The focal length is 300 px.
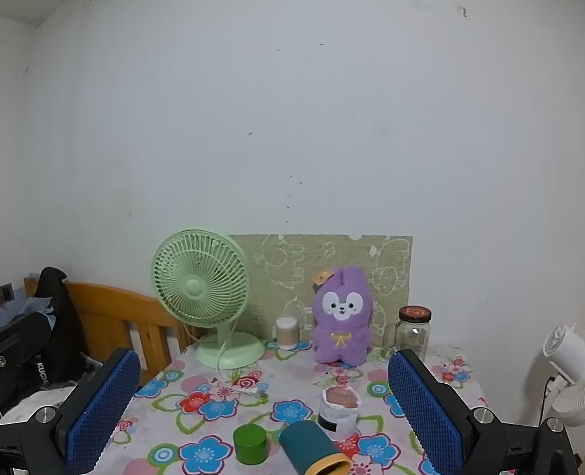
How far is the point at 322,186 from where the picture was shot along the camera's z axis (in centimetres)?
70.4

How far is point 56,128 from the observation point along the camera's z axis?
0.849 metres

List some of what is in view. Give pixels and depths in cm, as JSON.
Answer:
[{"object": "green fan", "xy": [201, 292], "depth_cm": 56.1}, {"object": "small green tin", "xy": [250, 444], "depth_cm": 34.2}, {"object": "white pouch", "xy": [339, 411], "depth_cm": 38.7}]

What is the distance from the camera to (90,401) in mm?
63

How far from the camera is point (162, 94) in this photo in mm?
749

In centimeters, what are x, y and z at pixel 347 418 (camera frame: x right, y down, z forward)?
(9.0, 26.9, 38.7)

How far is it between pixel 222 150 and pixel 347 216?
35.4cm

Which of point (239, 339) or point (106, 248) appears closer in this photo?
point (239, 339)

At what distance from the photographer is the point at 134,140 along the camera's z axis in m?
0.786

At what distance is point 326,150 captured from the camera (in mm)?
689

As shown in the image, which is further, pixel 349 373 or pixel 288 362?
pixel 288 362

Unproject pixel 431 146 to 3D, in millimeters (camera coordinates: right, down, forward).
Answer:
(331, -219, 636)

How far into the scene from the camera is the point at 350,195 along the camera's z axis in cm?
69.3

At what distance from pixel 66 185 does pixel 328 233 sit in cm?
94.8

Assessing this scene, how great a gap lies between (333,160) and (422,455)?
24.75 inches

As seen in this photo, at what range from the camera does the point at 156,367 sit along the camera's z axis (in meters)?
0.846

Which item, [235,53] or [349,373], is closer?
[349,373]

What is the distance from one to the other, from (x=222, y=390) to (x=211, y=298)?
19.2 centimetres
